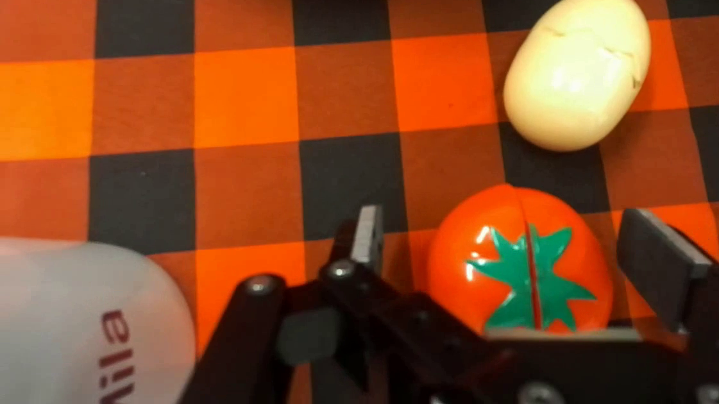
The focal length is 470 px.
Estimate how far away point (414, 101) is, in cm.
19.2
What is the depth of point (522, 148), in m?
0.190
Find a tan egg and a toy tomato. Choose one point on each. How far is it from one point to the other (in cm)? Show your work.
Tan egg: pixel (577, 72), depth ~ 15.5 cm
Toy tomato: pixel (517, 265), depth ~ 13.7 cm
Difference in the image plane ~ 6.4 cm
Depth difference = 15.5 - 13.7 = 1.8 cm
Total distance = sqrt(difference in the image plane**2 + depth difference**2) = sqrt(6.4**2 + 1.8**2) = 6.6 cm
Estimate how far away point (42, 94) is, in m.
0.189
